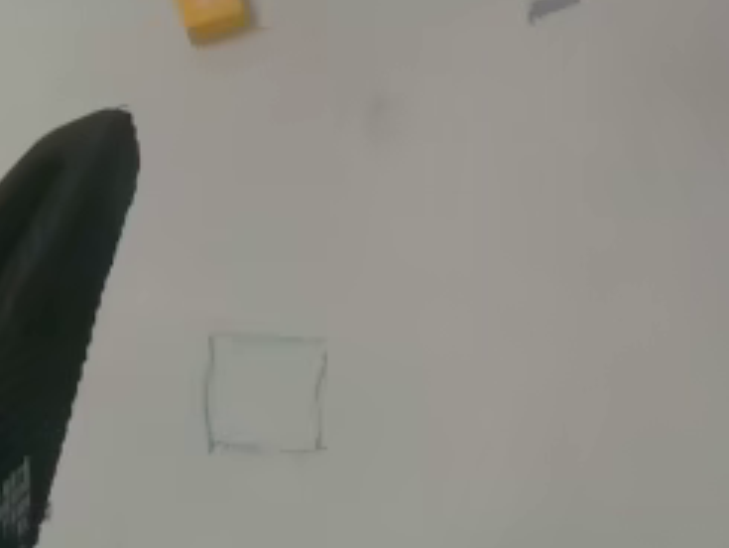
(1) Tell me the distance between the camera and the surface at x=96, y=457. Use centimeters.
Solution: 40.6 cm.
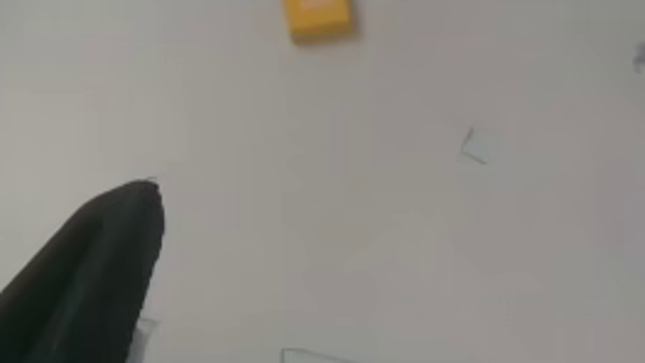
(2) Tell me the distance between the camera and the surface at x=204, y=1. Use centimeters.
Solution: 40.1 cm.
